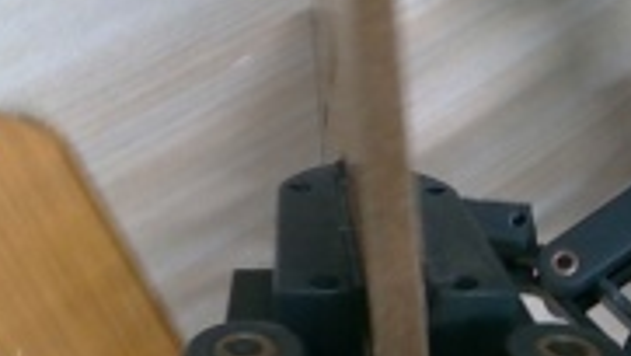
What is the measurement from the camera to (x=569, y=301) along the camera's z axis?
0.473 ft

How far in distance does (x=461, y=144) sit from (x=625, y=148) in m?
0.057

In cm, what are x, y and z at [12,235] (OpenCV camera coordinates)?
(-6.6, 1.3, 16.3)

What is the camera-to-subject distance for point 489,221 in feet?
0.496

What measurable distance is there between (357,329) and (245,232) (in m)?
0.113

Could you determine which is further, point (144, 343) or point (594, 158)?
point (594, 158)

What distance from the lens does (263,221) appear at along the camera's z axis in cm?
19.5

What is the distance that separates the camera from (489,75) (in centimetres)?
22.1

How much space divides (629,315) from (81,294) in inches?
4.47

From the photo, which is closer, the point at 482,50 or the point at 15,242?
the point at 15,242

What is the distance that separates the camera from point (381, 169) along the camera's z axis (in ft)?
0.247

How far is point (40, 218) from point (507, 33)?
5.54 inches

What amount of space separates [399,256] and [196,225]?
4.77 inches

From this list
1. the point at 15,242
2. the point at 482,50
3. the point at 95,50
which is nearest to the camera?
the point at 15,242

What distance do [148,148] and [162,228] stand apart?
0.020 m

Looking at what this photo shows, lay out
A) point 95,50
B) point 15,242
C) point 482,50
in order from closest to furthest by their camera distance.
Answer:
point 15,242 < point 95,50 < point 482,50

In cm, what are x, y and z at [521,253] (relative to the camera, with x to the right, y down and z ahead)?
(4.0, 1.5, 14.9)

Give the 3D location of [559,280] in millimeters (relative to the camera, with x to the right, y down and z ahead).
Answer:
(46, 19, 142)

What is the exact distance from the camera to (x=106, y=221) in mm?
173

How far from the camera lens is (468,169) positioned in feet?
0.708

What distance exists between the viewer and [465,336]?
3.14 inches

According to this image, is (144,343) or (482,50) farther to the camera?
(482,50)

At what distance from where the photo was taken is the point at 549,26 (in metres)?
0.230
